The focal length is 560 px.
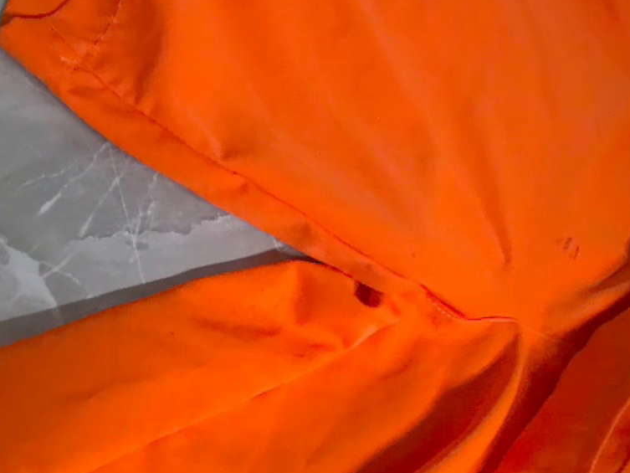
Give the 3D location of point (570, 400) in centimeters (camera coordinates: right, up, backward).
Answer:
(10.8, -7.0, -27.3)

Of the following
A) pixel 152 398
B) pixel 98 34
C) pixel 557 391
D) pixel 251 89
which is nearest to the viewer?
pixel 152 398

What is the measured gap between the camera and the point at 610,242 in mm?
335

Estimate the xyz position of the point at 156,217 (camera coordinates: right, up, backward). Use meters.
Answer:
(-0.066, 0.007, -0.222)

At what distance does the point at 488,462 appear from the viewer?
0.851ft

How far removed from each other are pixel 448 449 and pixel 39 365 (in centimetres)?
16.6

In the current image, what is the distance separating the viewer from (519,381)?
28.2 centimetres

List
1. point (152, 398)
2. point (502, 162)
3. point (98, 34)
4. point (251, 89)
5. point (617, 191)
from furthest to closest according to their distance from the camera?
point (617, 191) → point (502, 162) → point (251, 89) → point (98, 34) → point (152, 398)

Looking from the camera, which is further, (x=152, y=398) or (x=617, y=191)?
(x=617, y=191)

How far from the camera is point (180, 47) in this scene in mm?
225

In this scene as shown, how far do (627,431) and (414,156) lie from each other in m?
0.141

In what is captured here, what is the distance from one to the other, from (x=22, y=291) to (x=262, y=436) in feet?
0.346

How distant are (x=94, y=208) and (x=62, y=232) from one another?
0.016 m

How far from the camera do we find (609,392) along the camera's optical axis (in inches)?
10.65

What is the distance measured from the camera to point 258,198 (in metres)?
0.233

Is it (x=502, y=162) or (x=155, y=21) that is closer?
(x=155, y=21)

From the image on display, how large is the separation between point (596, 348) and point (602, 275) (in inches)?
1.81

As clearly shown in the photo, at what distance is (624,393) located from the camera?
0.268m

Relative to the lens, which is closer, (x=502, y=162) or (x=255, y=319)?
(x=255, y=319)

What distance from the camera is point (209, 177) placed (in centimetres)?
22.7

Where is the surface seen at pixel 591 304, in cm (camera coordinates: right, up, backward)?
(13.1, -3.5, -31.5)

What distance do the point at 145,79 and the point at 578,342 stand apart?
0.236m

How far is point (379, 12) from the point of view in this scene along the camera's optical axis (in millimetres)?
296
